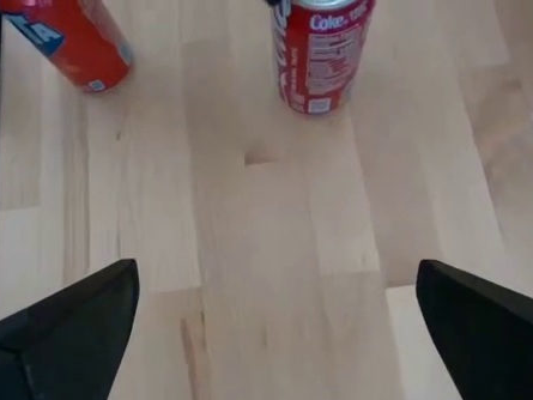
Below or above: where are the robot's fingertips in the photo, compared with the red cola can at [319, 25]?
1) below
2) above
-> 1)
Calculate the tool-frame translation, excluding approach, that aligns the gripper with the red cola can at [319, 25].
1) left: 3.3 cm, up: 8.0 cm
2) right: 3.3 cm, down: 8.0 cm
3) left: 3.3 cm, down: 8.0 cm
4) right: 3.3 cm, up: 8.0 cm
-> 4)
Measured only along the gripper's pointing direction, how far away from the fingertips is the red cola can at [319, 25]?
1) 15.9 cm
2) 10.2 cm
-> 1)
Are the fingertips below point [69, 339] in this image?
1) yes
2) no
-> 2)
